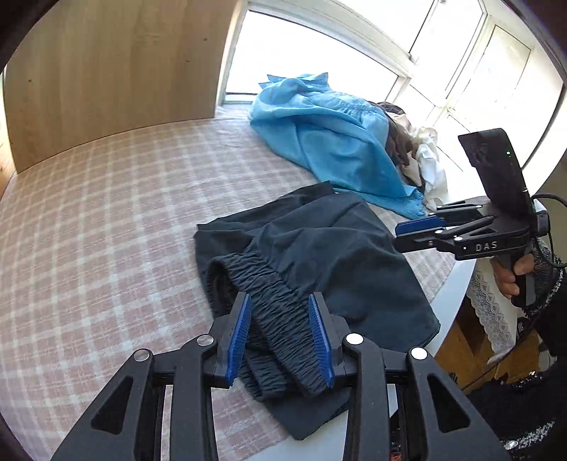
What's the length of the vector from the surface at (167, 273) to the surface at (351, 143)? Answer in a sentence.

My estimate is 37.8 centimeters.

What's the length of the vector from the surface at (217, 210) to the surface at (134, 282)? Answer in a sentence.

My estimate is 14.8 centimeters.

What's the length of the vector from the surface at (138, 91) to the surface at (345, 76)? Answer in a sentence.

My estimate is 88.9 centimeters.

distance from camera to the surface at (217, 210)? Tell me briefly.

Close to 29.3 centimeters.

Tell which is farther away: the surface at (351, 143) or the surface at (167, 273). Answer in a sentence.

The surface at (351, 143) lies farther out.

